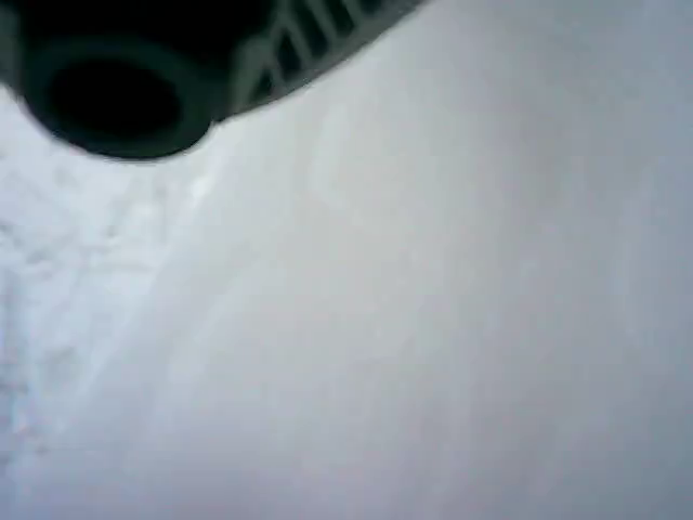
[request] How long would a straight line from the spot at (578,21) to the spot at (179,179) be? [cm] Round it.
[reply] I'd say 17 cm.
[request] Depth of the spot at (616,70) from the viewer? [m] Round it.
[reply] Approximately 0.20 m.
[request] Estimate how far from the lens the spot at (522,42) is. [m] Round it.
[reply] 0.19 m, roughly.
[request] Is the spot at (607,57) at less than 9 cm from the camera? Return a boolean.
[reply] false
